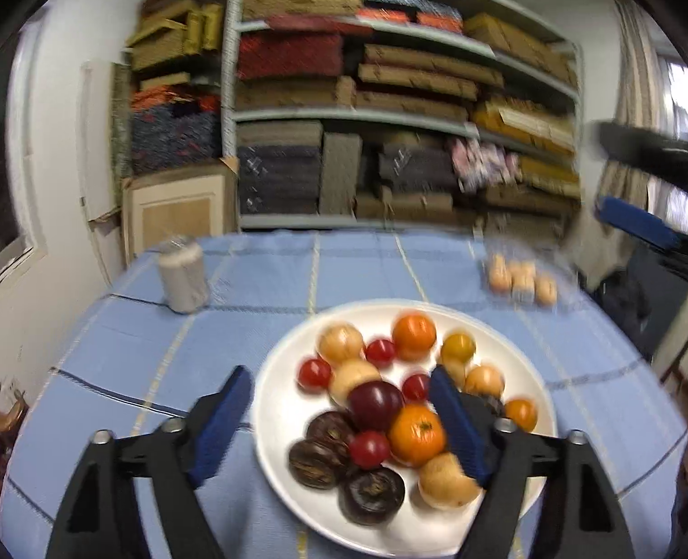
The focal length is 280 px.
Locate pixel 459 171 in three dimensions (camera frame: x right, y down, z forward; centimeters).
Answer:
(53.8, -51.3, 115.3)

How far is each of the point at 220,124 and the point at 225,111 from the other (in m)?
0.098

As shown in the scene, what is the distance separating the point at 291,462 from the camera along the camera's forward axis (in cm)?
14.7

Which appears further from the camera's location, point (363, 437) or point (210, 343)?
point (210, 343)

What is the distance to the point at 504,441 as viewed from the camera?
0.061 m

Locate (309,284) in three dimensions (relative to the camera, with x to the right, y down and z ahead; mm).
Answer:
(-50, 6, 402)

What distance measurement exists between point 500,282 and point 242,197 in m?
1.177

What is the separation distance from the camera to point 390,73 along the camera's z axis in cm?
94.9

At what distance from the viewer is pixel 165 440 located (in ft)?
0.192

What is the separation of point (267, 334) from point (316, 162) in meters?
1.070

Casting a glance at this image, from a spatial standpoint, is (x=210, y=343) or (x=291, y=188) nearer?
(x=210, y=343)

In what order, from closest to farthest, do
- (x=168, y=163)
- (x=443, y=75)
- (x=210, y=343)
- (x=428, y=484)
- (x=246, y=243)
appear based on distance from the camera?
(x=428, y=484)
(x=210, y=343)
(x=246, y=243)
(x=443, y=75)
(x=168, y=163)

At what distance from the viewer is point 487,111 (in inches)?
41.05

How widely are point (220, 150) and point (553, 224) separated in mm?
1809

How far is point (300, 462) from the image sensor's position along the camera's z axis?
14.5 cm

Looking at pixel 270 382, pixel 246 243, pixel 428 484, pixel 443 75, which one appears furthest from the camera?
pixel 443 75

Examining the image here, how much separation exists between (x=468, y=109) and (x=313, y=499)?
1526 millimetres

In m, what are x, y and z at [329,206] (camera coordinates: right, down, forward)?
(-0.068, -0.353, 1.305)

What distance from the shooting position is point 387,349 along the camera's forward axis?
0.818 feet

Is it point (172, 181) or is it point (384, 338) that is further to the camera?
point (172, 181)

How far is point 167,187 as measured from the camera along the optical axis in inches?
41.57

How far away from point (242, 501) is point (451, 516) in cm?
15.0

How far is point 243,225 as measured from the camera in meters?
1.284
